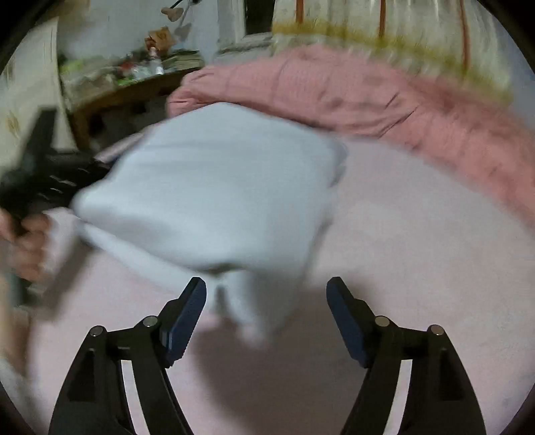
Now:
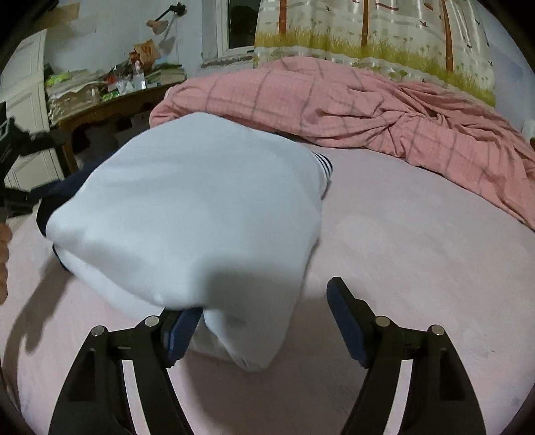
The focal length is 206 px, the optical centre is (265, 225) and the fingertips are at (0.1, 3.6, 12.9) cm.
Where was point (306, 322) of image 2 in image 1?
[310, 299]
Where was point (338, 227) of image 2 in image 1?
[348, 212]
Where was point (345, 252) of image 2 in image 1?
[352, 236]
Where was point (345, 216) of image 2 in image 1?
[355, 203]
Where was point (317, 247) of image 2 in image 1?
[326, 230]
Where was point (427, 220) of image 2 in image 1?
[434, 210]
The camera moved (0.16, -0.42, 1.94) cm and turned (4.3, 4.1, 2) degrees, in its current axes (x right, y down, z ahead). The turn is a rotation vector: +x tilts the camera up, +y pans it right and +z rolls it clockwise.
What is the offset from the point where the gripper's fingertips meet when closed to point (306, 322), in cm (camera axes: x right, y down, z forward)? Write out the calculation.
Same point in image 1: (310, 299)
Lens distortion: too large to triangulate
Depth by eye: about 13.4 cm
Right of the camera: about 2.9 cm
Down from the camera: about 7.0 cm
Offset = (right, down, depth) - fingertips = (2.9, 7.0, 13.4) - (0.1, 3.6, 12.9) = (2.8, 3.4, 0.5) cm
Would the fingertips close on that exact spot? no
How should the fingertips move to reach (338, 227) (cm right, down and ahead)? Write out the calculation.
Same point in image 1: (348, 212)
Lens distortion: small
Without the rotation = (348, 212) rotated by (-4.3, -4.1, -2) degrees = (331, 225)
Disparity in x = 331 - 338 = -7 px, too small to triangulate
Depth by eye: about 21.4 cm
Right of the camera: about 7.9 cm
Down from the camera: about 0.2 cm
Offset = (right, down, depth) - fingertips = (7.9, 0.2, 21.4) - (0.1, 3.6, 12.9) = (7.8, -3.4, 8.5) cm
Would the fingertips close on that exact spot? no
